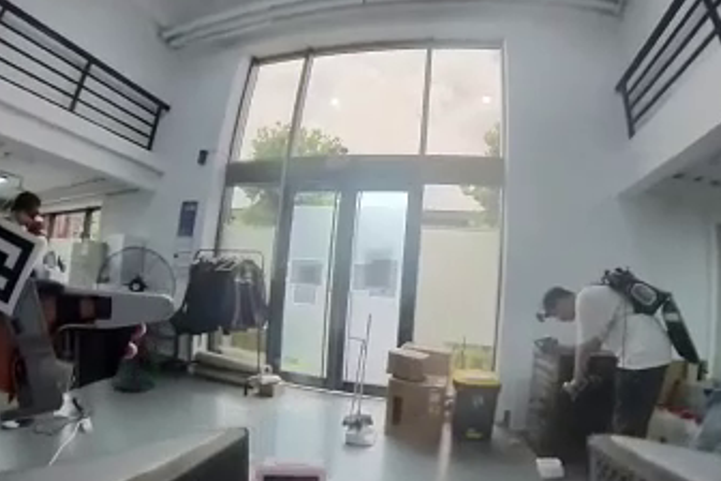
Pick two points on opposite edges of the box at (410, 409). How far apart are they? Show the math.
True span ≈ 45.1 cm
Edge pixels: (386, 408), (442, 412)
Span in pixels = √((442 − 386)² + (412 − 408)²) = 56 px
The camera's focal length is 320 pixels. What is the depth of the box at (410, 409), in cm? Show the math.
Depth = focal length × true span ÷ span in pixels = 320 × 45.1 ÷ 56 = 257.7 cm
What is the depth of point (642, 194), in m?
2.832
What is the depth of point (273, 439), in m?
2.192
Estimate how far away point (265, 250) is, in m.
3.811
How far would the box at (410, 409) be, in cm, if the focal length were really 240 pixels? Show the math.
Depth = focal length × true span ÷ span in pixels = 240 × 45.1 ÷ 56 = 193.3 cm
